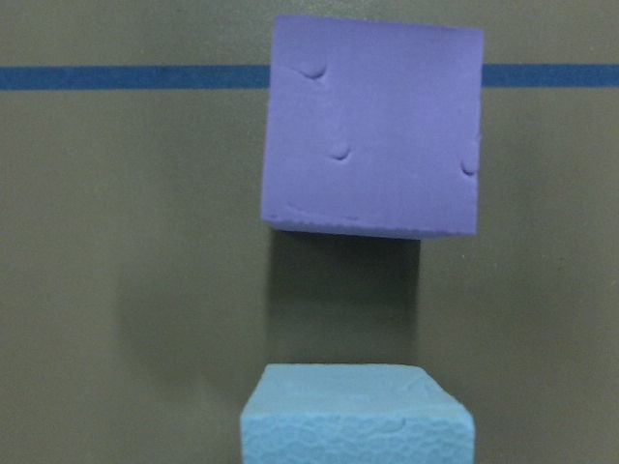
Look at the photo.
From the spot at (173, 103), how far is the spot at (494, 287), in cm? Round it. Roughly 15 centimeters
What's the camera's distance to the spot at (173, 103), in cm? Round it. Roughly 19 centimeters
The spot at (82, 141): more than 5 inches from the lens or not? Yes
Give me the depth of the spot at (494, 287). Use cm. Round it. Roughly 18 centimeters
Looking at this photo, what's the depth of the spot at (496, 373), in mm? Roughly 183 millimeters
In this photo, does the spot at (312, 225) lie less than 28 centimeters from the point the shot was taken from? Yes
